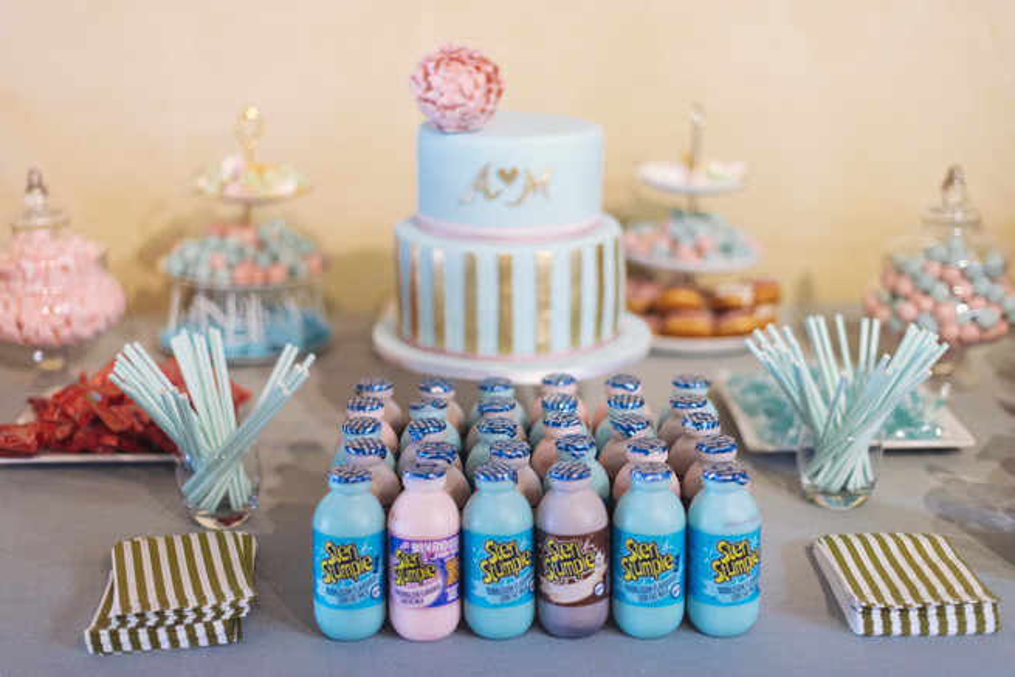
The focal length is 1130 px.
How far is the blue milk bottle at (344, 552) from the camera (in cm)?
99.5
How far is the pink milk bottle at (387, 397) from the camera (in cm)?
124.3
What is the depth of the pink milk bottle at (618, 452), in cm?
112.0
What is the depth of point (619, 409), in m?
1.19
